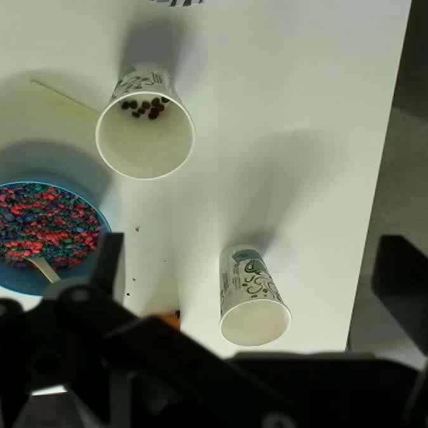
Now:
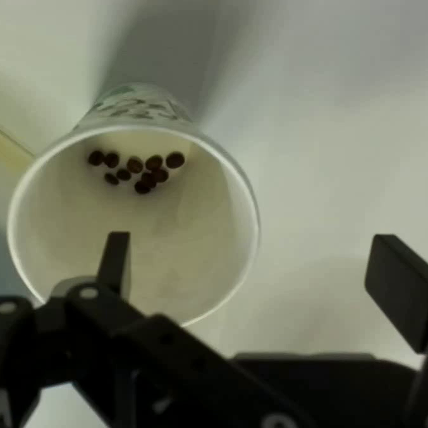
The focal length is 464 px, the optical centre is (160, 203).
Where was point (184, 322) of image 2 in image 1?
[173, 169]
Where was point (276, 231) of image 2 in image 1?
[232, 126]
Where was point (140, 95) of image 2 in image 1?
[138, 73]
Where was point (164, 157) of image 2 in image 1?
[159, 98]
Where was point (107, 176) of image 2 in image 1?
[133, 113]
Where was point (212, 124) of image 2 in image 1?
[182, 75]
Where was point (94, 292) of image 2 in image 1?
on the gripper
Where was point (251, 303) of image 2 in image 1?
[229, 170]
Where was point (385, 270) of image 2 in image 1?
on the gripper
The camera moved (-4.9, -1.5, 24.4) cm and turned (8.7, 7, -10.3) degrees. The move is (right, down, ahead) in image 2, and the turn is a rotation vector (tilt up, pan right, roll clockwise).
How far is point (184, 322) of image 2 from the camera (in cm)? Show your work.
Same point in image 1: (173, 169)
Lens distortion: small
Without the rotation = (173, 169) rotated by (-8.7, -7, 10.3) degrees = (116, 237)
Disparity in y = 237 - 322 = -85 px
Pixels from centre = 237 - 203 = 34 px
Depth = (focal length * move down - pixels from centre * move ahead) / disparity = (464 * (-1.5) - 34 * 24.4) / (-85) = (-696 - 829.6) / (-85) = -1525.6 / (-85) = 17.9 cm
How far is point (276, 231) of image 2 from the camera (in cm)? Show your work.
Same point in image 1: (232, 126)
Lens distortion: small
Without the rotation = (232, 126) rotated by (-8.7, -7, 10.3) degrees = (180, 206)
Disparity in x = 180 - 276 = -96 px
Pixels from centre = 180 - 160 = 20 px
Depth = (focal length * move right - pixels from centre * move ahead) / disparity = (464 * (-4.9) - 20 * 24.4) / (-96) = (-2273.6 - 488) / (-96) = -2761.6 / (-96) = 28.8 cm
